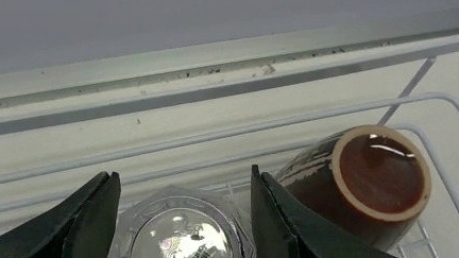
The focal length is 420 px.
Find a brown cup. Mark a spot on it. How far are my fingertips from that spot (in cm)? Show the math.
Where the fingertips would meet: at (182, 204), depth ≈ 14.8 cm
Brown cup: at (362, 177), depth ≈ 16.3 cm
Ahead = object depth - fingertip depth = 16.3 - 14.8 = 1.5 cm
Right of the fingertips ≈ 7.0 cm
Down from the fingertips ≈ -0.8 cm
Total distance = sqrt(ahead^2 + right^2 + down^2) = sqrt(1.5^2 + 7.0^2 + (-0.8)^2) = 7.2 cm
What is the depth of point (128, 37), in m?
0.309
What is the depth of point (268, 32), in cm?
34.2
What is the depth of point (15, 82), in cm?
29.9
